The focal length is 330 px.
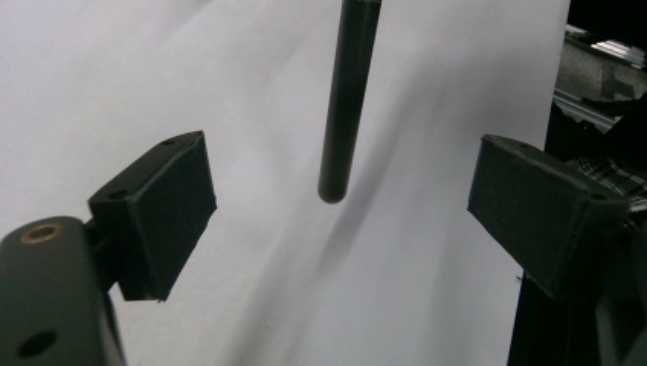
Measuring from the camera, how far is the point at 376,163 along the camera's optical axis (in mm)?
195

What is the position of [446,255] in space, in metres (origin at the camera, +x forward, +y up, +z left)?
(0.175, -0.038, -0.065)

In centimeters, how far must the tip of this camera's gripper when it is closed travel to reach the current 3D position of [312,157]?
8.5

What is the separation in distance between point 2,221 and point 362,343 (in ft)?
0.580

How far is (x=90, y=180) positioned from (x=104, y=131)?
0.030m

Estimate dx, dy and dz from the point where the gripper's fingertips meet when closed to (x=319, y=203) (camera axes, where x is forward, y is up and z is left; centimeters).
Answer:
(7.1, -1.6, 0.7)

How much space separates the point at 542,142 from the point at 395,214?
12.3 centimetres

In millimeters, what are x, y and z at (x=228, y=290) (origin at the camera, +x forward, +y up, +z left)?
(153, -50, 44)

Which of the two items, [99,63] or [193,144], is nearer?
[193,144]

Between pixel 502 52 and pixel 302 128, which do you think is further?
pixel 502 52

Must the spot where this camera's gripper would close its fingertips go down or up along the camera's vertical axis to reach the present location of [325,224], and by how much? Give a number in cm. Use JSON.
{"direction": "down", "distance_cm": 2.6}

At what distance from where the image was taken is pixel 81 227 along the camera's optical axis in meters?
0.071

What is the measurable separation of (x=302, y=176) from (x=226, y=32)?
0.404 feet

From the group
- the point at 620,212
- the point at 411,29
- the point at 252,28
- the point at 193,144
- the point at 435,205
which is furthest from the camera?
the point at 411,29

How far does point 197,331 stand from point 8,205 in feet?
0.366

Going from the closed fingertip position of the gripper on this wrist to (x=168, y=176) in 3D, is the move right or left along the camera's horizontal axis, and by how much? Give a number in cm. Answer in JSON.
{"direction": "left", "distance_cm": 4.2}

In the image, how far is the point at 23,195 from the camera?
0.527 ft

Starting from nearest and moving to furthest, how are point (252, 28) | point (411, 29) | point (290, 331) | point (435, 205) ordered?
point (290, 331), point (435, 205), point (252, 28), point (411, 29)

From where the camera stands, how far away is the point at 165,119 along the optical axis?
0.626 feet

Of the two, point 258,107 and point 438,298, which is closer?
point 438,298

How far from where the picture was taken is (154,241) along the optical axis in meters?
0.075

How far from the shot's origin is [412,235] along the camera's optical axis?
0.583ft

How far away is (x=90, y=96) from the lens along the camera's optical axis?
192 mm

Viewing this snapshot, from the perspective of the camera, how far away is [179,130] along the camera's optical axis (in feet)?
0.618

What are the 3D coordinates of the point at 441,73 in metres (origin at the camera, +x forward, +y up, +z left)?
(0.237, 0.079, -0.085)

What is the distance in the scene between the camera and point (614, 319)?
6.2 cm

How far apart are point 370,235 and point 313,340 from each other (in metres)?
0.058
